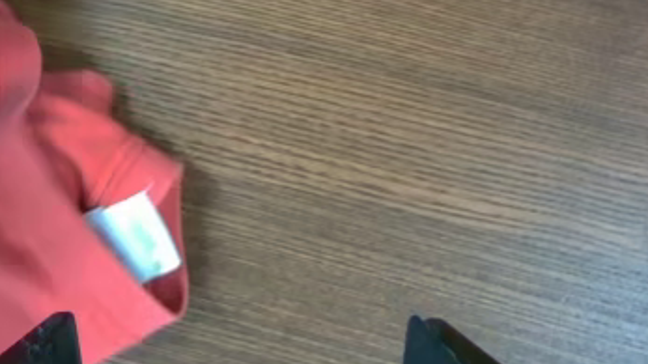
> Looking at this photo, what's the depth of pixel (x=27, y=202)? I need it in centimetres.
21.4 centimetres
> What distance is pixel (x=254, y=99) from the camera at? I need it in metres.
0.242 metres
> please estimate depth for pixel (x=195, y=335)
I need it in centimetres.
23.8 centimetres
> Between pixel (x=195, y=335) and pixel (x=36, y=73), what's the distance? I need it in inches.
4.6 inches
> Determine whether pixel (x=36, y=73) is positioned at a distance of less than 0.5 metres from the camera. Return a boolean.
true
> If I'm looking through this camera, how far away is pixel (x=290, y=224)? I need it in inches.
9.5 inches
